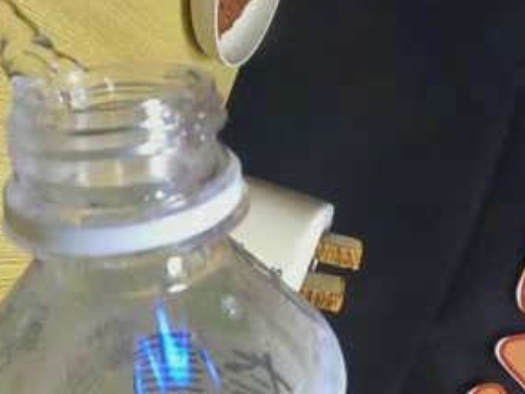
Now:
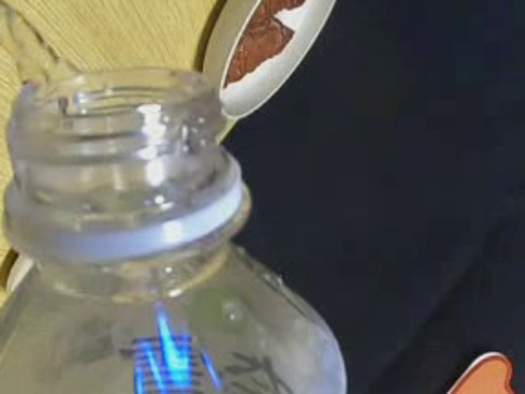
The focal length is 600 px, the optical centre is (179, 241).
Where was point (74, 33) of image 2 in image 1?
[65, 29]
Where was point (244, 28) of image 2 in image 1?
out of view
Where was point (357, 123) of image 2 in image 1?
[353, 40]
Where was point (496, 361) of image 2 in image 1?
out of view
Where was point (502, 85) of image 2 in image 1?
out of view
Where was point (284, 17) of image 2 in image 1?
out of view
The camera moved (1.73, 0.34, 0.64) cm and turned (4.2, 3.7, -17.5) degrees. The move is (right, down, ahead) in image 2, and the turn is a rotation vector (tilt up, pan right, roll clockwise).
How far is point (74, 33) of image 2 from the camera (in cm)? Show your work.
Same point in image 1: (65, 29)
Lens distortion: too large to triangulate
Depth ≈ 35.3 cm
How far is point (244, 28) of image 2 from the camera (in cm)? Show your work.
Same point in image 1: out of view, so can't triangulate
Depth ≈ 46.6 cm
